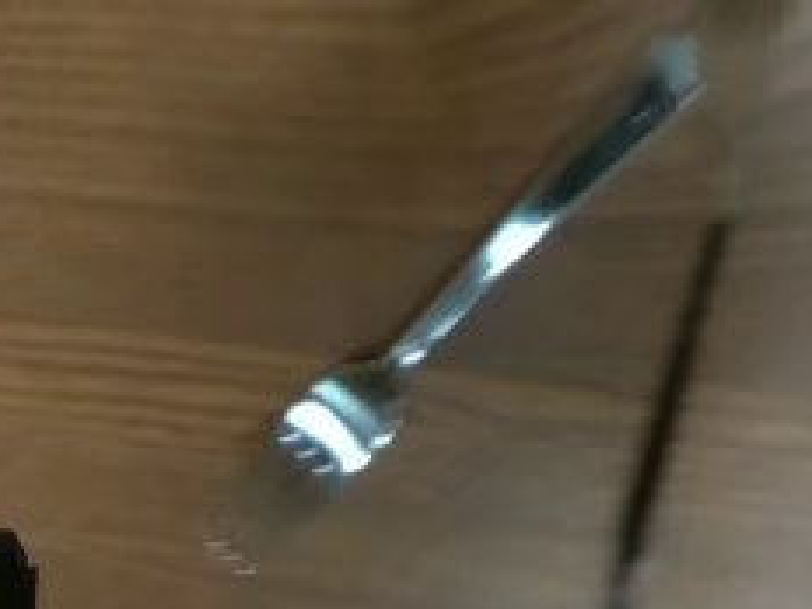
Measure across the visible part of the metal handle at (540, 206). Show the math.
Actual size ≈ 12.1 cm
Edges: (388, 358), (695, 52)
Size in pixels = √((695 − 388)² + (358 − 52)²) = 433 px
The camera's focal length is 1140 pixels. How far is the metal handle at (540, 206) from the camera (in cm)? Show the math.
Distance from the camera = focal length × actual size ÷ size in pixels = 1140 × 12.1 ÷ 433 = 31.9 cm
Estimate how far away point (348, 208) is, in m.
0.317
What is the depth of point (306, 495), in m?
0.335
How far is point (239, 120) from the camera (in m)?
0.318
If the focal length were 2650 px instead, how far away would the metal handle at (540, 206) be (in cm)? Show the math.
Distance from the camera = focal length × actual size ÷ size in pixels = 2650 × 12.1 ÷ 433 = 74.1 cm
